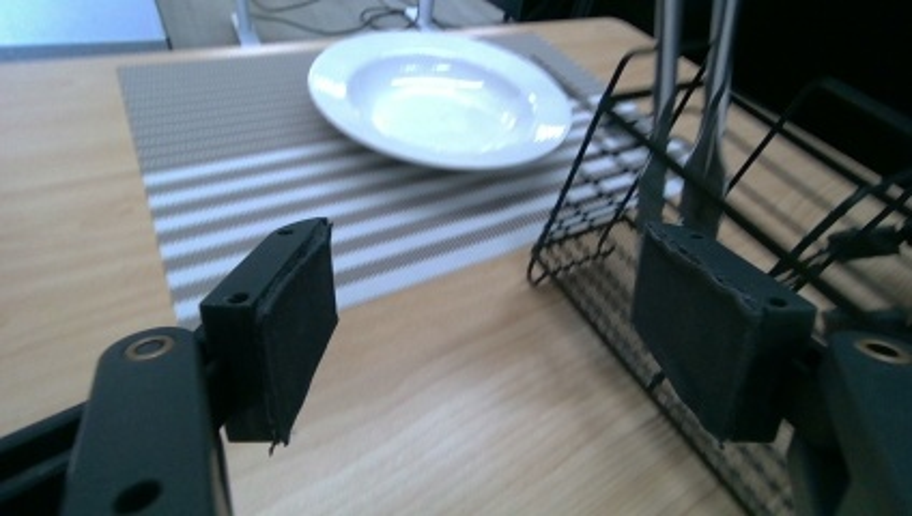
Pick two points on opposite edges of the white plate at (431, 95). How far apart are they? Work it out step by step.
True size ~ 20.1 cm
Edge pixels: (308, 81), (567, 118)
Size in pixels = sqrt((567 - 308)**2 + (118 - 81)**2) = 262 px
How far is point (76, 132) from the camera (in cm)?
32.1
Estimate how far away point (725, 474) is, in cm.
22.5
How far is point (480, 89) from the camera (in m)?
0.429
